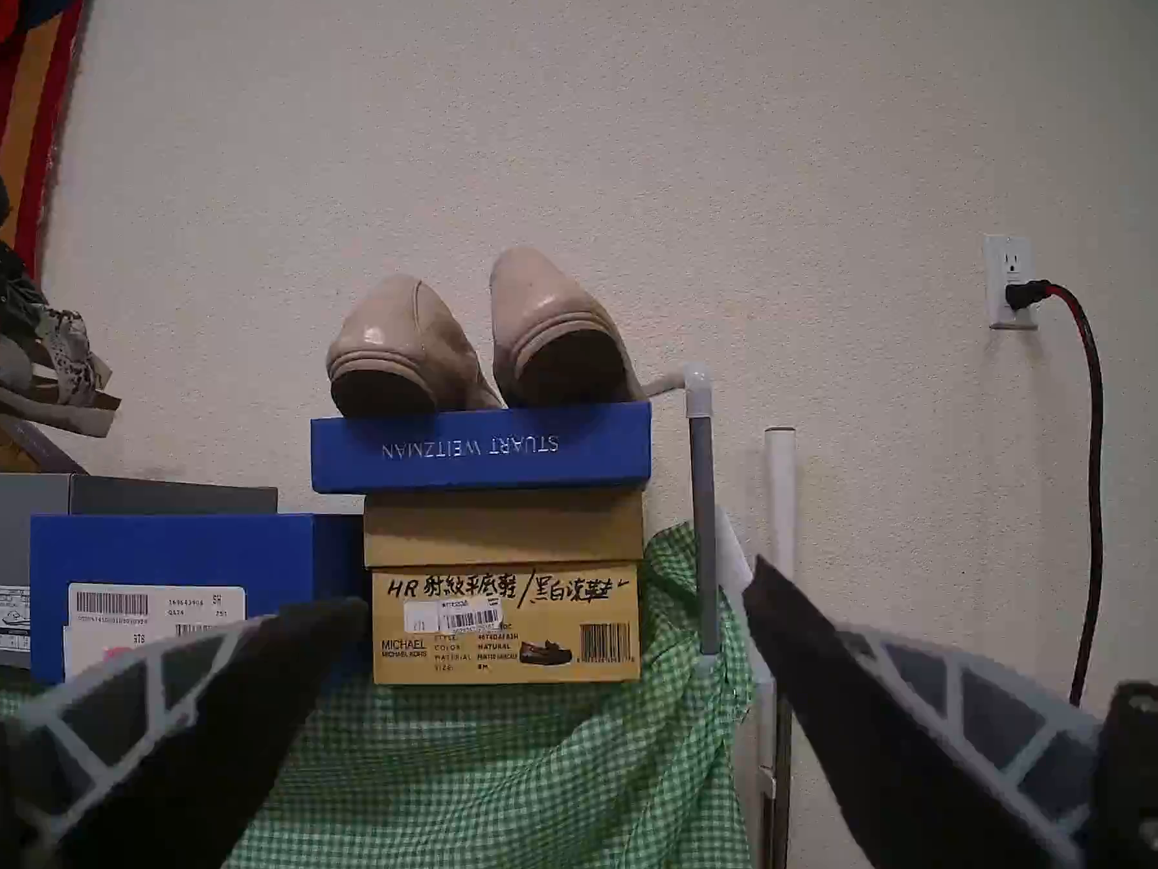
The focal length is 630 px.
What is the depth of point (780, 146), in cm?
67.6
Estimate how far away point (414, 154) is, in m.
0.670
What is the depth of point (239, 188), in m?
0.667
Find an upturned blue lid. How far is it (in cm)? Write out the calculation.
Pixel: (484, 446)
Endpoints: (310, 459), (651, 443)
Apparent span = √((651 - 310)² + (459 - 443)²) = 341 px
Physical span ≈ 16.7 cm
Distance from the camera = focal length · physical span / apparent span = 630 · 16.7 / 341 = 30.9 cm
